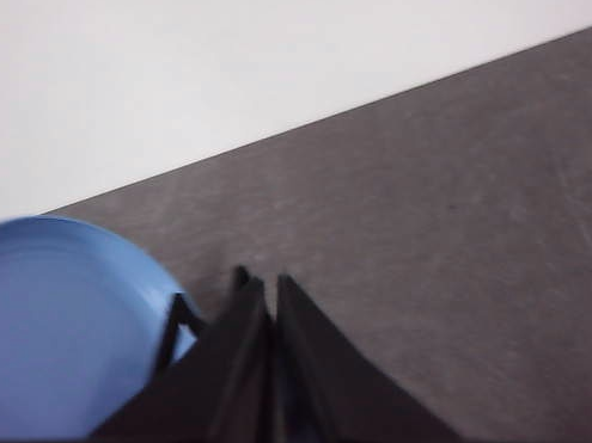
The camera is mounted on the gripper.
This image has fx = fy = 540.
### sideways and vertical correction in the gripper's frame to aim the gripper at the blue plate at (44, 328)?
left: 14.7 centimetres, down: 15.7 centimetres

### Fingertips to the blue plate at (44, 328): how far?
about 28.7 centimetres

